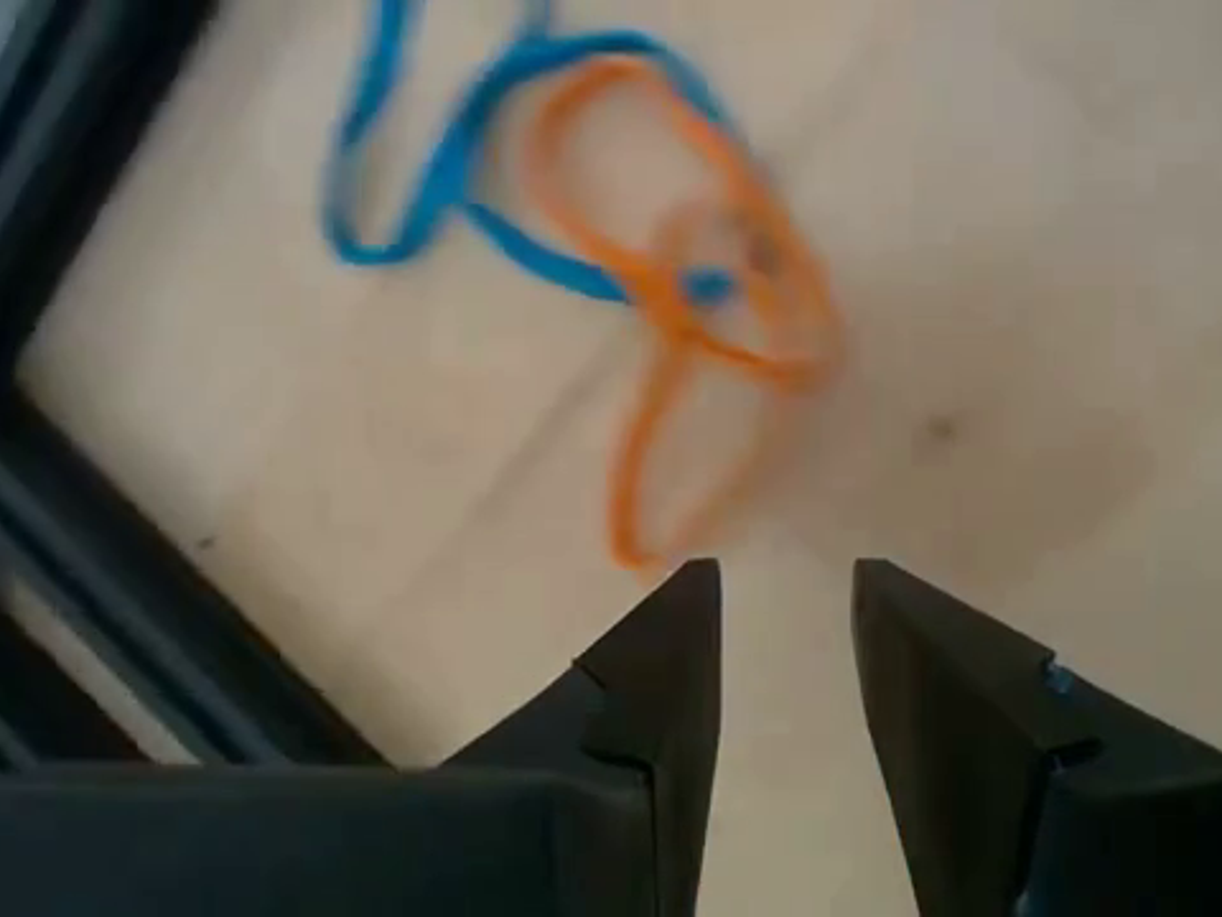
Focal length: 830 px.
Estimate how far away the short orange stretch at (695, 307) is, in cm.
15.6
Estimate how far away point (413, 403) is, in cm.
17.5
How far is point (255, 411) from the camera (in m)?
0.184
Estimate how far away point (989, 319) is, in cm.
14.8
